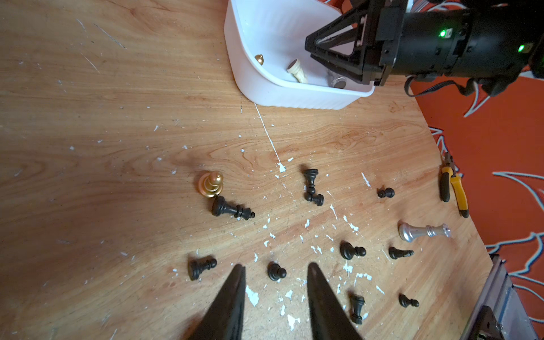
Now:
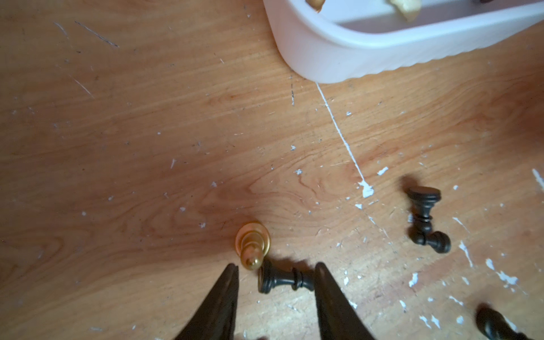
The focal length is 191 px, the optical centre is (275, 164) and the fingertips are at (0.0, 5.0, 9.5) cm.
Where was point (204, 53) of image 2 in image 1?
[187, 70]
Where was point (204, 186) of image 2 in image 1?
[178, 147]
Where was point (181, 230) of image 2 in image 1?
[156, 173]
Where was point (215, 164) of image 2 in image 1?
[187, 135]
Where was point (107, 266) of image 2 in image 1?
[86, 191]
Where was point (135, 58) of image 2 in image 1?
[137, 58]
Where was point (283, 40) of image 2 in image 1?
[239, 75]
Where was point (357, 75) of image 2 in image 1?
[277, 105]
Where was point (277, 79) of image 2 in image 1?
[232, 96]
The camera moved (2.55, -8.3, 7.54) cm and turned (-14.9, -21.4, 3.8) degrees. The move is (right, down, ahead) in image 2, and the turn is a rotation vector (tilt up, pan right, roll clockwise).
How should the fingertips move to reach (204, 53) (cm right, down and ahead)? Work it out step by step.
Match in image 1: (187, 70)
Lens distortion: small
Corrected for the turn = (187, 70) rotated by (14.9, 21.4, -3.8) degrees = (249, 17)
Parallax in x = 249 - 204 = 45 px
Pixels from centre = 249 - 275 = -26 px
Depth = (focal length × move right - pixels from centre × move ahead) / parallax = (191 × 2.55 - (-26) × 7.54) / 45 = (487.05 - (-196.04)) / 45 = 683.09 / 45 = 15.2 cm
Right of the camera ≈ -5.6 cm
Down from the camera ≈ -8.2 cm
Offset = (right, down, depth) - fingertips = (-5.6, -8.2, 15.2) - (0.0, 5.0, 9.5) = (-5.6, -13.2, 5.7) cm
Is that point where the fingertips would close? no
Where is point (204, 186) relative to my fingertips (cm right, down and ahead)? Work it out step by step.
Match in image 1: (178, 147)
Lens distortion: small
Corrected for the turn = (178, 147) rotated by (14.9, 21.4, -3.8) degrees = (252, 103)
Parallax in y = 103 - 186 = -83 px
Pixels from centre = 103 - 164 = -61 px
Depth = (focal length × move down - pixels from centre × move ahead) / parallax = (191 × (-8.3) - (-61) × 7.54) / (-83) = (-1585.3 - (-459.94)) / (-83) = -1125.36 / (-83) = 13.6 cm
Right of the camera = (x - centre x) × depth / focal length = (204 - 275) × 13.6 / 191 = -5.1 cm
Down from the camera = (y - centre y) × depth / focal length = (186 - 164) × 13.6 / 191 = 1.6 cm
Offset = (right, down, depth) - fingertips = (-5.1, 1.6, 13.6) - (0.0, 5.0, 9.5) = (-5.1, -3.4, 4.1) cm
Is that point where the fingertips would close? no
